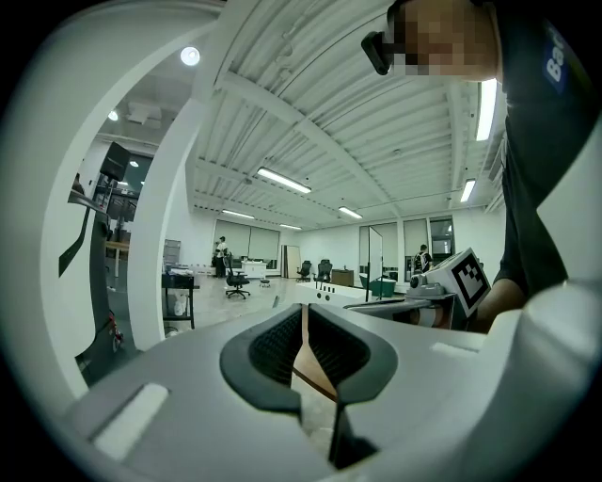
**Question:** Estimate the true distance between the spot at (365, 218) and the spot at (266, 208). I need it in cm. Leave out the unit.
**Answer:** 370

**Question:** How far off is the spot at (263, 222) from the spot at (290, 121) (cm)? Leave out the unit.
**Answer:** 469

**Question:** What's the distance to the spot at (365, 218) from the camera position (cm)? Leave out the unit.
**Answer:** 499

